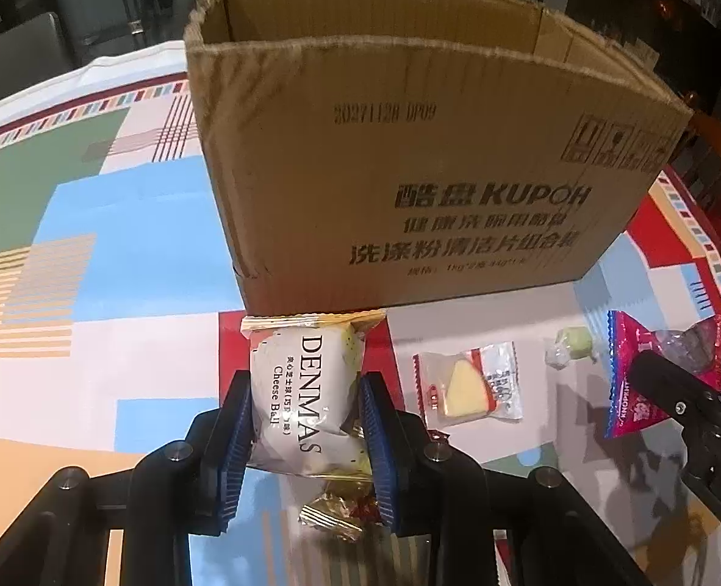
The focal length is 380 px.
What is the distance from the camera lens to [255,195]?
123mm

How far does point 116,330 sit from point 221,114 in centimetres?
16.2

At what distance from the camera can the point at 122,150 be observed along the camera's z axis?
279 millimetres

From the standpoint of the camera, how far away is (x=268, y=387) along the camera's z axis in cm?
9.9

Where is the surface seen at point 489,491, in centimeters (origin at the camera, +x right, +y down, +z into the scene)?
(3.0, 4.3, 7.1)

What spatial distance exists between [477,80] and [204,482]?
0.129 m

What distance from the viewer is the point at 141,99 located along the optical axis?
13.01 inches

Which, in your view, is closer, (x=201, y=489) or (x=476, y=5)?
(x=201, y=489)

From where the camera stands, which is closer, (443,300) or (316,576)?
(316,576)

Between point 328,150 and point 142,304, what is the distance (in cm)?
16.0

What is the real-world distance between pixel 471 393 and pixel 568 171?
11.8cm

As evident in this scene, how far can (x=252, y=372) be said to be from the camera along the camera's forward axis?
0.104 meters

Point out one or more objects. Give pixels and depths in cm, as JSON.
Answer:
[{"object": "green candy", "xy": [573, 346], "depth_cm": 20.9}, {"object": "open cardboard box", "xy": [422, 189], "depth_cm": 13.6}, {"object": "colourful patterned cloth", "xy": [24, 300], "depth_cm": 18.9}, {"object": "cheese wedge packet", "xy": [468, 391], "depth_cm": 18.6}]

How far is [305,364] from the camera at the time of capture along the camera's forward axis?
100mm

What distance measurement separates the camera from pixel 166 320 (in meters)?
0.198

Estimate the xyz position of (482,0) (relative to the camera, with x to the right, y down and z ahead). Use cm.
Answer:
(9.1, -19.4, 18.6)

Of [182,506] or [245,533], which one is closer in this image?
[182,506]

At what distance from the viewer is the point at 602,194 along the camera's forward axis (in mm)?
157
